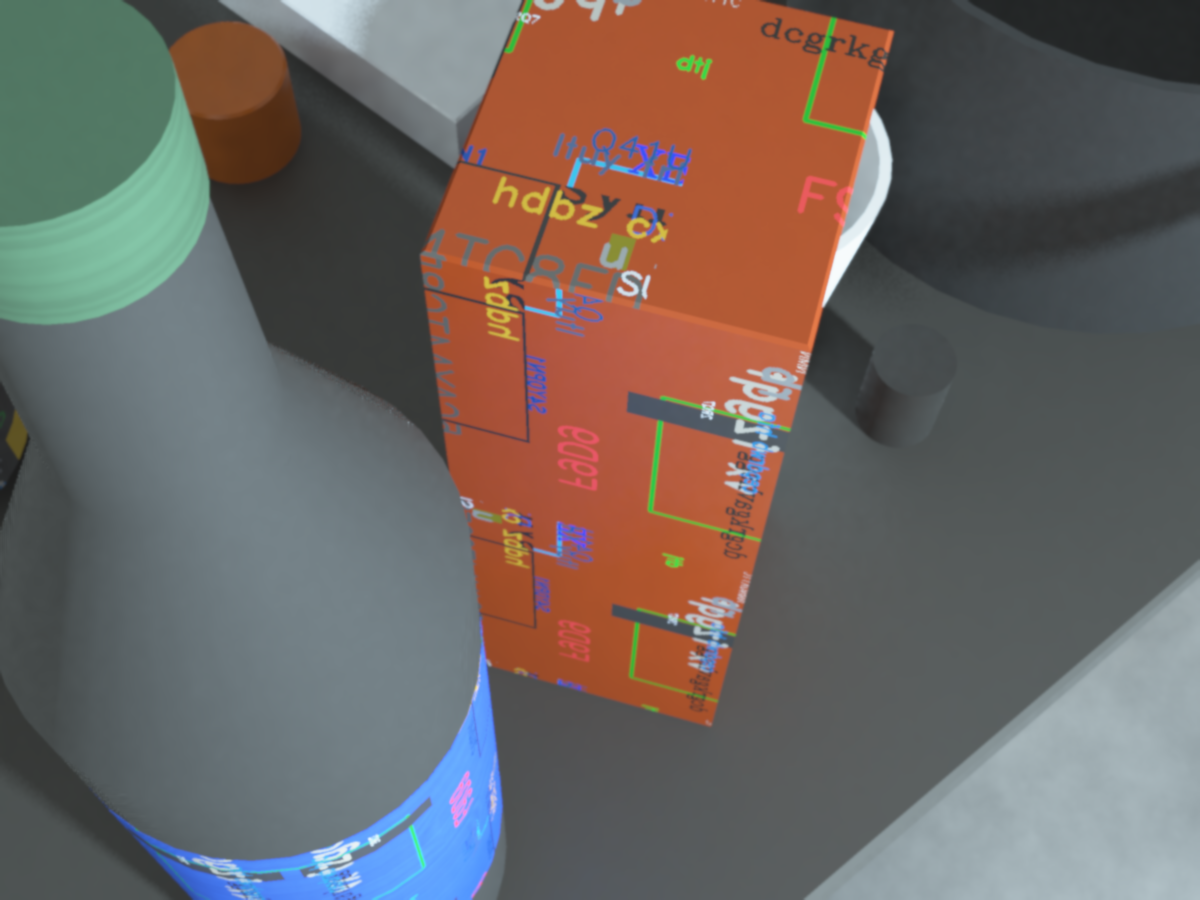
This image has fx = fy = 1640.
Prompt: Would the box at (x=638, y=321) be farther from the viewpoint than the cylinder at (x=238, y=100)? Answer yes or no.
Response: No

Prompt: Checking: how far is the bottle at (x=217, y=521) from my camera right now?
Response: Maybe 0.209 m.

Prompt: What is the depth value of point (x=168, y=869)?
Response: Point (x=168, y=869) sits about 0.310 m away.

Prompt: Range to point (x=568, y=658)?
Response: Maybe 0.425 m.

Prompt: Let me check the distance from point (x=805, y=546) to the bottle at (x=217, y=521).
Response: That's roughly 0.280 m.

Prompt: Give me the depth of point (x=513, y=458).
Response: Approximately 0.330 m.

